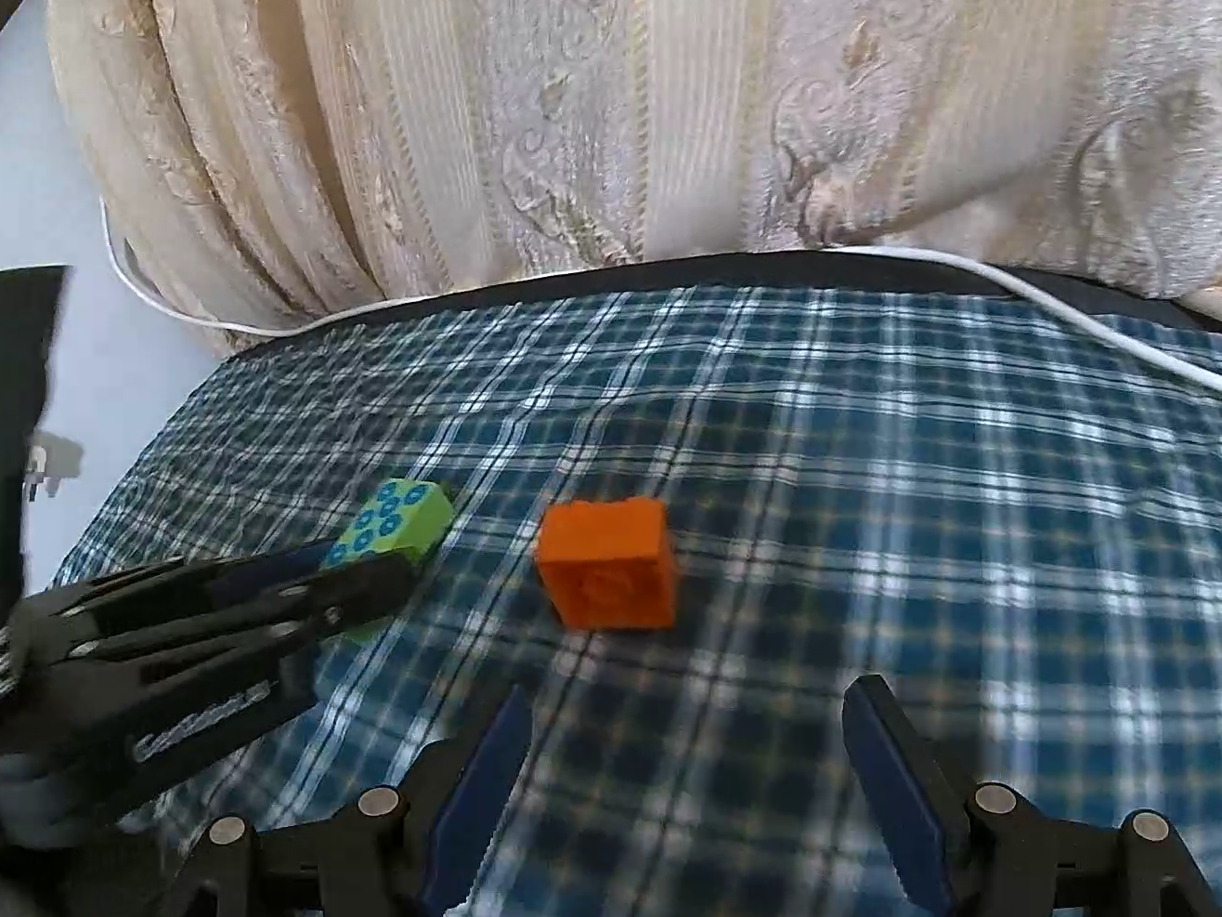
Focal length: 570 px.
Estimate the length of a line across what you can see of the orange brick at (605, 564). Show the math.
Physical size ~ 3.4 cm
Opposite edges: (605, 502), (607, 628)
Size in pixels = sqrt((607 - 605)**2 + (628 - 502)**2) = 126 px
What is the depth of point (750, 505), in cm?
17.9
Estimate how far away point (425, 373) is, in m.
0.295
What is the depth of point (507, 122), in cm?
25.6
